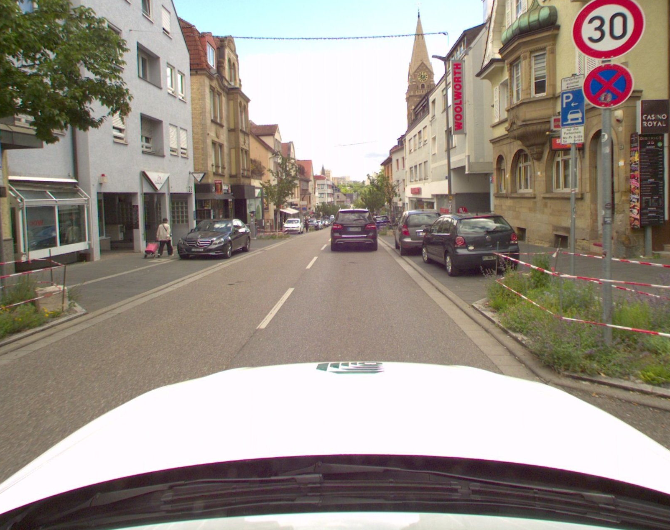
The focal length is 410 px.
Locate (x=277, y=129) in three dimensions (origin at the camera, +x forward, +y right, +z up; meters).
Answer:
(49.91, -7.31, 17.02)

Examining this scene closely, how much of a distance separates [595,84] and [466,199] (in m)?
22.9

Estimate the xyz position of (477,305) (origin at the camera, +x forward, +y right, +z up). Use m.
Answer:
(6.53, 2.26, -0.61)

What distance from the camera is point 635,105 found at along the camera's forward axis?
942 cm

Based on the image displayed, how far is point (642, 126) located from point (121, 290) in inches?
496

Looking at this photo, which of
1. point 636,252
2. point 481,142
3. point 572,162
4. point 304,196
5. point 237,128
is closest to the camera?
point 636,252

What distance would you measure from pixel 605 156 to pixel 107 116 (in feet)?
41.3

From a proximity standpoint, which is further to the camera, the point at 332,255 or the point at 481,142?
the point at 481,142

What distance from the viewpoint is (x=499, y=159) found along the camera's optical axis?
17.9 m

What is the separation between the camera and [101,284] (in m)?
9.90

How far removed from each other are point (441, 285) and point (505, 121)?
1154cm

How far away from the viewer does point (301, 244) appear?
2204 cm

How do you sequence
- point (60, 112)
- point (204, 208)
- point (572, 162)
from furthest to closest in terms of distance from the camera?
point (204, 208), point (572, 162), point (60, 112)

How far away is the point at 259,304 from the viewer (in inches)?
285

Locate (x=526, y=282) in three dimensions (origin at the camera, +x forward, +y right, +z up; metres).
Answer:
(6.53, 3.07, -0.26)

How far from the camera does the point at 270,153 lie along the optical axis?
4652cm

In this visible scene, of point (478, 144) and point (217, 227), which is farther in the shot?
point (478, 144)

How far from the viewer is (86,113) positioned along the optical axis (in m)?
6.71

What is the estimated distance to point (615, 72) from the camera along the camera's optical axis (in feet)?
11.6

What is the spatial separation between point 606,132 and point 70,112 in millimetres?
12726

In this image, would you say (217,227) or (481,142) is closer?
(217,227)

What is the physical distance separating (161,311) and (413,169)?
114 feet

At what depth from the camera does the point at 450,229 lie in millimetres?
9365
